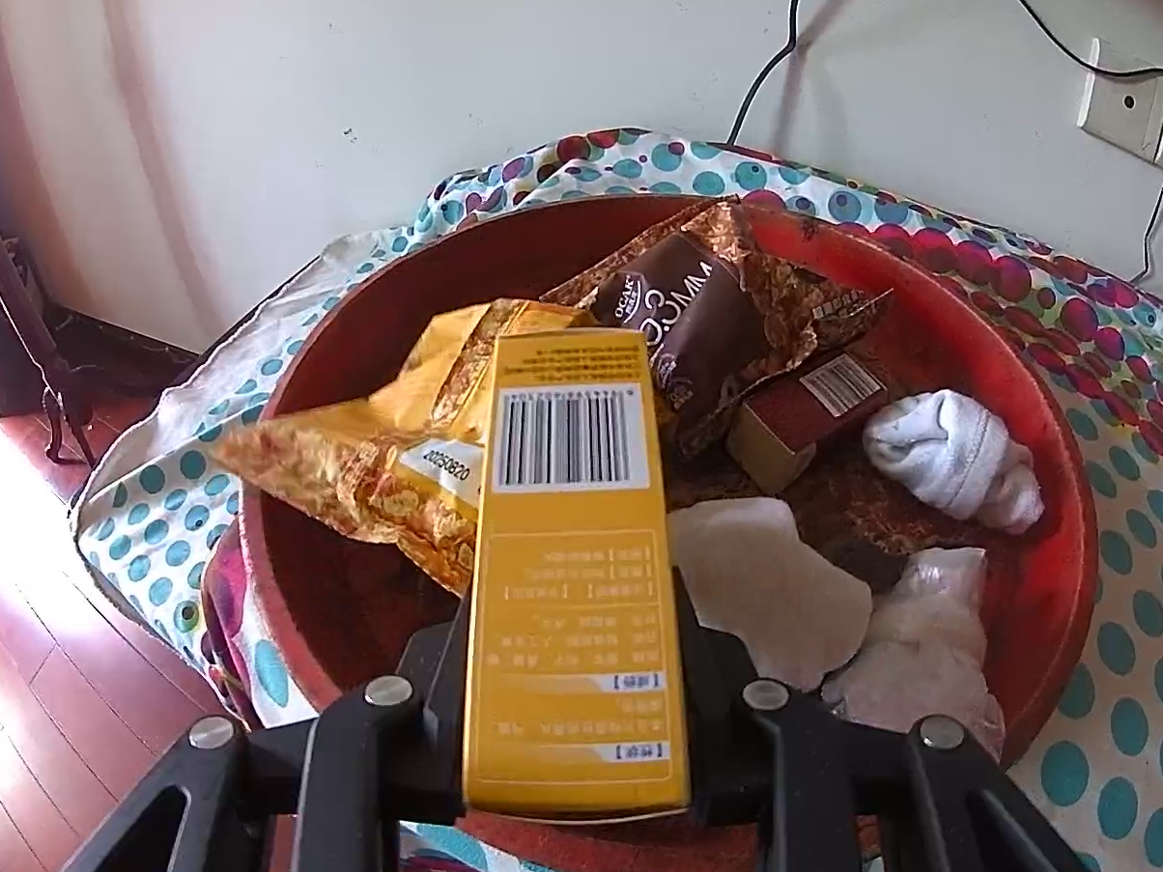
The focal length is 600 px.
Which half of the photo would you search to find the part of the round red tray at (1059, 431), left or right? -> Right
Which direction, left or right, would you tug the rolled white sock at (953, 454) to get it nearer the middle of the image? -> Left
Would the round red tray at (1059, 431) get closer to the centre if the camera's view shifted left? -> No
